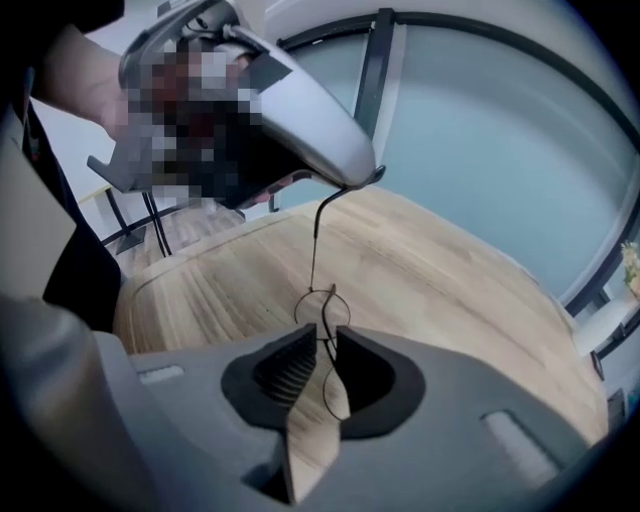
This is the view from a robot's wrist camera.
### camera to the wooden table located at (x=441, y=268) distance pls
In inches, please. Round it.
10 inches.

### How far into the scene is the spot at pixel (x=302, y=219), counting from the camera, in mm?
307 millimetres.

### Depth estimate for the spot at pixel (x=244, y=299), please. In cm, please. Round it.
16 centimetres.

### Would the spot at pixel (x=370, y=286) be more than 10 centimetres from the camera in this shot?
Yes.

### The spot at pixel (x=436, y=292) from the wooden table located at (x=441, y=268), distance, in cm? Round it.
8 centimetres.

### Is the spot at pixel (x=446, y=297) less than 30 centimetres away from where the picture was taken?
Yes.

